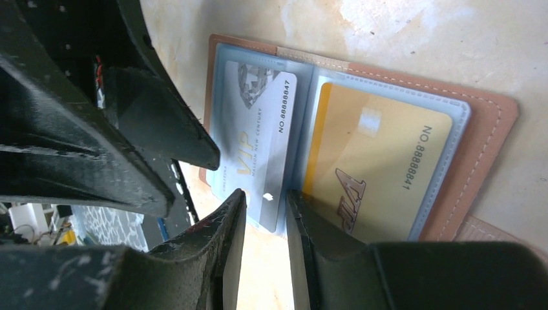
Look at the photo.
Prompt: Distance, please: fingertips to the grey-banded credit card seen at <252, 110>. Tell me briefly.
Response: Roughly 4.6 cm.

Prompt: Operator question: is the card holder seen at <494, 111> on the right of the gripper? (yes/no)
Response: yes

Prompt: from the fingertips, is the thin card seen at <379, 135> under 3.2 cm away
(yes/no)
Response: no

Prompt: Give me the range from the camera to the card holder seen at <494, 111>. Answer in a sentence.
Response: The depth is 8.9 cm.

